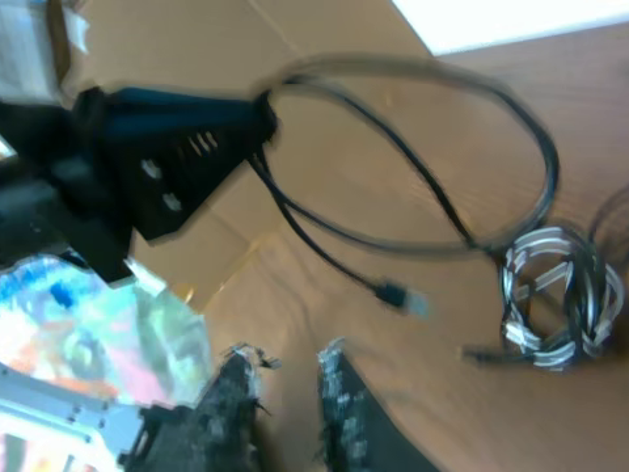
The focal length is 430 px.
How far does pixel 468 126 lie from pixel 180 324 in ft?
2.54

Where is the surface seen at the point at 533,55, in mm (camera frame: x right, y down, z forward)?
(340, -282, 689)

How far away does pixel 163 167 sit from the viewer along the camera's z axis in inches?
7.66

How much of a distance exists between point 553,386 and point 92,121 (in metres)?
0.38

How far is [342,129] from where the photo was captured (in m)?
0.99

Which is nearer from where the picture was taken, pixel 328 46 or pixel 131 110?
pixel 131 110

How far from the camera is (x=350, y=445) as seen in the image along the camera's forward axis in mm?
63

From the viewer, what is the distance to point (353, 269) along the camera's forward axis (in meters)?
0.66

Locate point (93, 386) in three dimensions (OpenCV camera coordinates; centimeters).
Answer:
(-54.4, 37.0, 100.1)

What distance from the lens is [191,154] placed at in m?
0.20

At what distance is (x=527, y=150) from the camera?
1.825 feet

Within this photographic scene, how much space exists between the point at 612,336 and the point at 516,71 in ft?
1.60

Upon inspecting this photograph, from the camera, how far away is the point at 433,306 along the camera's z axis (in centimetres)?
50.1

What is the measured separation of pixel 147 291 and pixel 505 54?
2.890 ft

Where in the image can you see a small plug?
(400,300)

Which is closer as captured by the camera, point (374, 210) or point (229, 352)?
point (374, 210)

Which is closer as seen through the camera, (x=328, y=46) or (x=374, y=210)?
(x=374, y=210)

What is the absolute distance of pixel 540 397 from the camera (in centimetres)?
35.7
